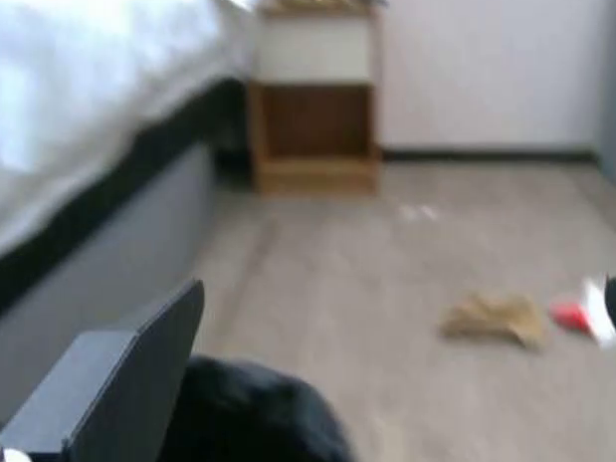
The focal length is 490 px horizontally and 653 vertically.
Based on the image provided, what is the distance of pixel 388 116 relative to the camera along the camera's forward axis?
184.9 centimetres

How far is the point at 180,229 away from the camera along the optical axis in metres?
1.169

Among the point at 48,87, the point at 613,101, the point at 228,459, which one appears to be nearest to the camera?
the point at 228,459

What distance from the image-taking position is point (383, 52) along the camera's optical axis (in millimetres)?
1794

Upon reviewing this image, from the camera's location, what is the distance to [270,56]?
5.019 ft

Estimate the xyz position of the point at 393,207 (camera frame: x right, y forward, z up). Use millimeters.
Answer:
(267, 1498, 54)

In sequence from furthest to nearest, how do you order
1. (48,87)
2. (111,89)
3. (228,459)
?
(111,89) > (48,87) > (228,459)

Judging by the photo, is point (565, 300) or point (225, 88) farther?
point (225, 88)

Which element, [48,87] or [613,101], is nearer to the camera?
[48,87]

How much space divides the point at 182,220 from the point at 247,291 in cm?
20.6

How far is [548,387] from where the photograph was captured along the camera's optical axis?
773 millimetres

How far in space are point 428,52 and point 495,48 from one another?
0.238 metres

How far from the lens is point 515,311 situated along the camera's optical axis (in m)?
0.879

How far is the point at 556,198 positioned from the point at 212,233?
1.066 m

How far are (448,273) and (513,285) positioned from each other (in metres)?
0.151

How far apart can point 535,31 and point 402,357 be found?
1250 mm

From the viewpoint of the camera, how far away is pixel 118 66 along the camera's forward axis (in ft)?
2.674

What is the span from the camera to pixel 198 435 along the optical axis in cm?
36.9

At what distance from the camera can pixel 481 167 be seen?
1779 millimetres

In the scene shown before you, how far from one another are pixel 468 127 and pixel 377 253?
0.786m

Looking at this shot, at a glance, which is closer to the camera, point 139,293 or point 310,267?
point 139,293

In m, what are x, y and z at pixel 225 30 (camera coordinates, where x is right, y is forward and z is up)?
(-0.207, 1.314, 0.384)

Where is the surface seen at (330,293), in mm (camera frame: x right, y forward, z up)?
(53, 1088, -105)
